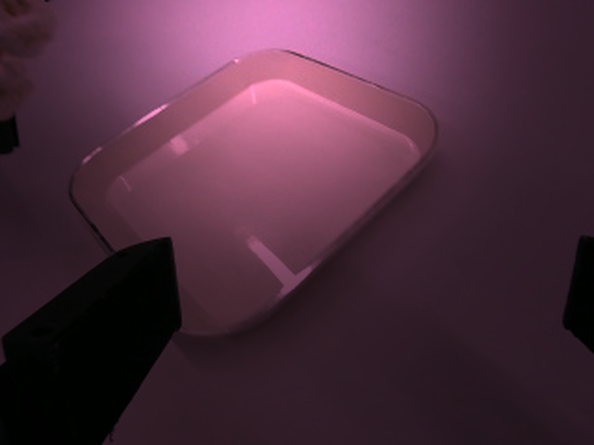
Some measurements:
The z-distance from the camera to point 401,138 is 20.4 centimeters.
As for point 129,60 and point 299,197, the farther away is point 129,60.
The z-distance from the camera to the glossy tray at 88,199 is 21.9 centimeters.
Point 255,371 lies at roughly 15.0 centimeters from the camera.
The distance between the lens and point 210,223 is 19.9 centimeters.
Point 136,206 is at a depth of 21.9 centimeters.
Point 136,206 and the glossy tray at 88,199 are 2.4 centimeters apart.
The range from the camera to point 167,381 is 15.7 centimeters.
